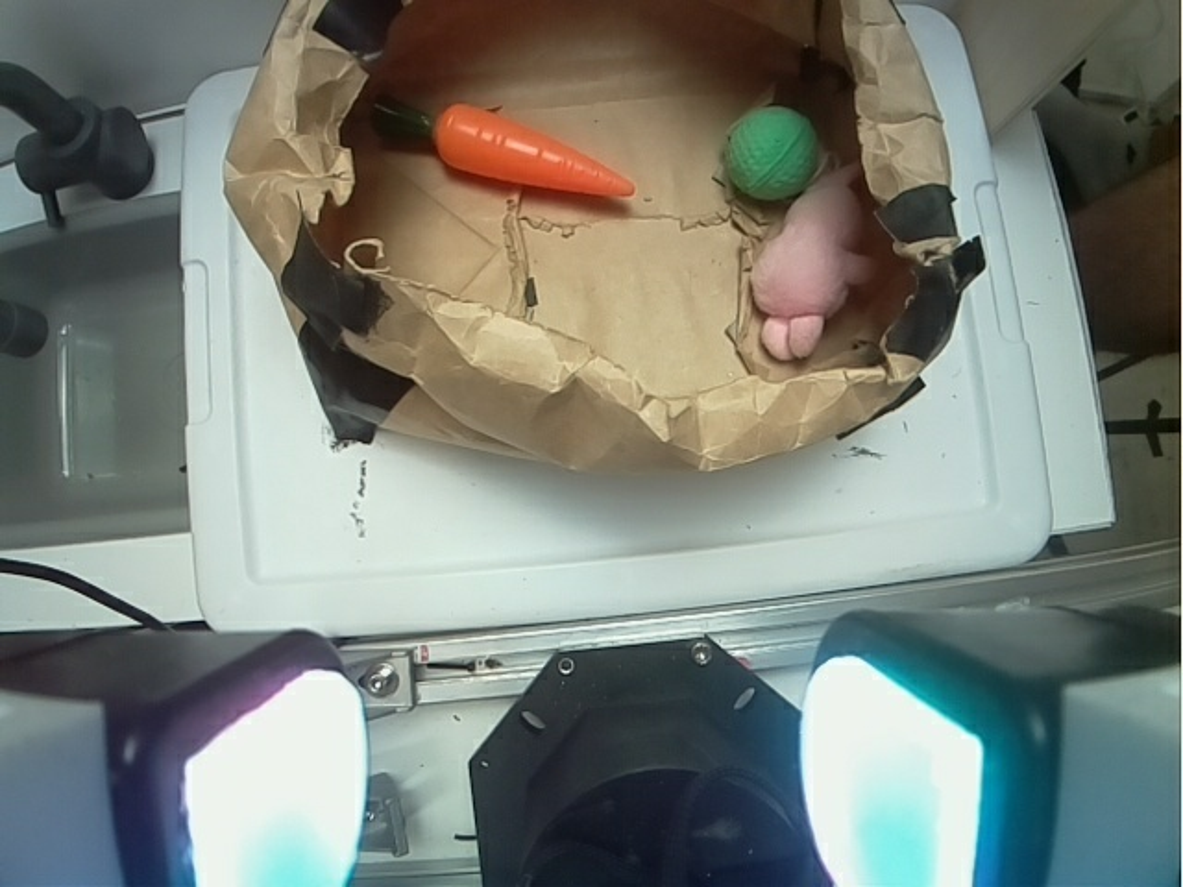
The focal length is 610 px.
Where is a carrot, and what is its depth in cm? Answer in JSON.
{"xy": [525, 148], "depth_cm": 28.1}
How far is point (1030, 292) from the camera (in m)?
0.29
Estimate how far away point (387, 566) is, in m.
0.29
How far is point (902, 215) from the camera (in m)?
0.20
